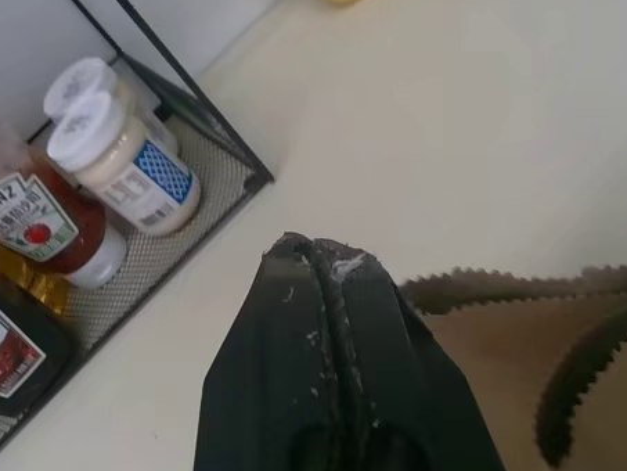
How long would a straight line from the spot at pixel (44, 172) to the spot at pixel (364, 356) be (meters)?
0.348
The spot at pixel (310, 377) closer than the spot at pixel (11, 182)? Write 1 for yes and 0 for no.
1
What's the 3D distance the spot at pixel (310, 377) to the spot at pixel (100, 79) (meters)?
0.362
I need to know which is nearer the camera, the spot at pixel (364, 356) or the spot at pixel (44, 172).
spot at pixel (364, 356)
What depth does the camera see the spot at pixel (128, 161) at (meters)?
0.345
